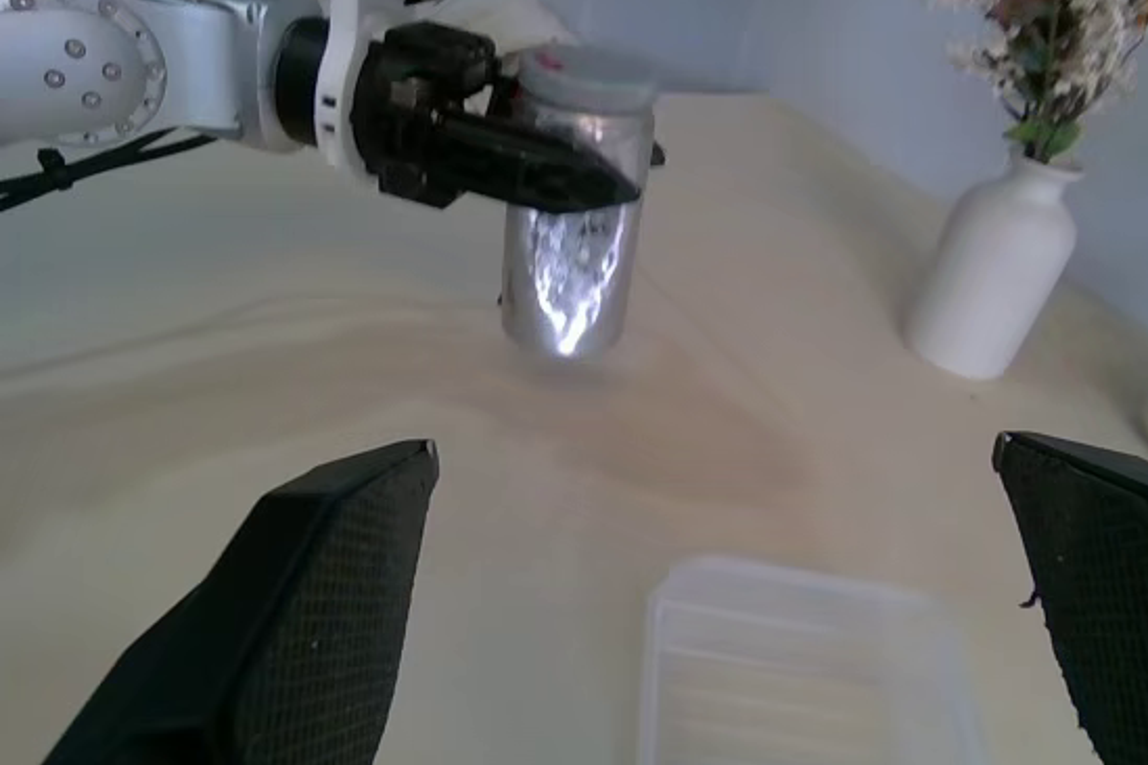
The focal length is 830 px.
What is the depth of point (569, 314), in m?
0.38
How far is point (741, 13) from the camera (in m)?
0.95
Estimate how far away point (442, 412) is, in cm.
39.8
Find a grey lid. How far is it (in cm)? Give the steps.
Pixel: (597, 80)
Edges: (519, 70), (658, 87)
Apparent span = √((658 − 519)² + (87 − 70)²) = 140 px
Real span ≈ 5.5 cm
Distance from the camera = focal length × real span / apparent span = 830 × 5.5 / 140 = 32.6 cm
